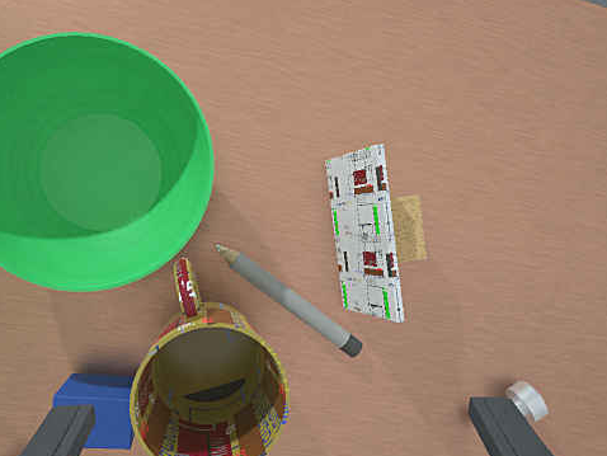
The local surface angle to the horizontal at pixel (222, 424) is 87°.
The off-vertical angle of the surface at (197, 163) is 28°.
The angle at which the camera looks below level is 78°.
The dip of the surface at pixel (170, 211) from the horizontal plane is 50°.
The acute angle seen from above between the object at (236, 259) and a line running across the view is 37°.
